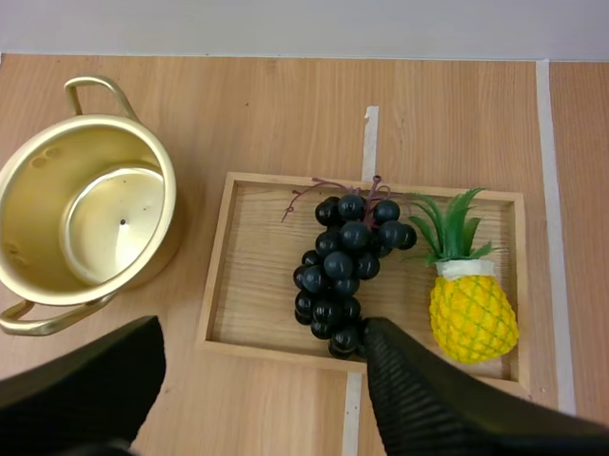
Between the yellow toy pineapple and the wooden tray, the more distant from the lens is the wooden tray.
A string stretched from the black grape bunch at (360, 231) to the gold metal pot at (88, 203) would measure 28 cm.
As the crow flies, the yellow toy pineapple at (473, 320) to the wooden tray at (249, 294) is 18 cm.
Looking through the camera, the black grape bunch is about 27 cm away.
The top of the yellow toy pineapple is 7 cm above the work surface.
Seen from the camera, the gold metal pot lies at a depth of 37 cm.
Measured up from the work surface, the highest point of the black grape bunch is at 7 cm.
